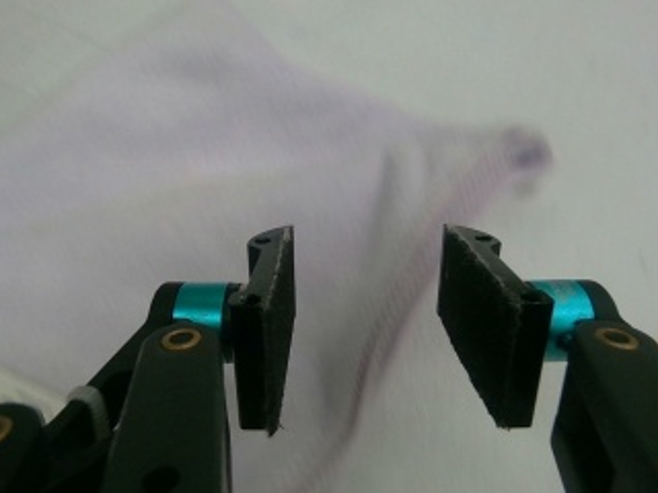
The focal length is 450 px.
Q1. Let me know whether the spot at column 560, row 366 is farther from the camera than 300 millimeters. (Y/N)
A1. N

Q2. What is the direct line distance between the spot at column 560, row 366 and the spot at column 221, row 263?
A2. 134 millimeters

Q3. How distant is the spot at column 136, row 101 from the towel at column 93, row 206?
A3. 63 millimeters

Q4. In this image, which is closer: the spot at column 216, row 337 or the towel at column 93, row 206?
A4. the spot at column 216, row 337

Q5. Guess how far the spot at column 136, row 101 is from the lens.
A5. 223 millimeters

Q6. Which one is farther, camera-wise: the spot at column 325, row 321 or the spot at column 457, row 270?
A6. the spot at column 325, row 321

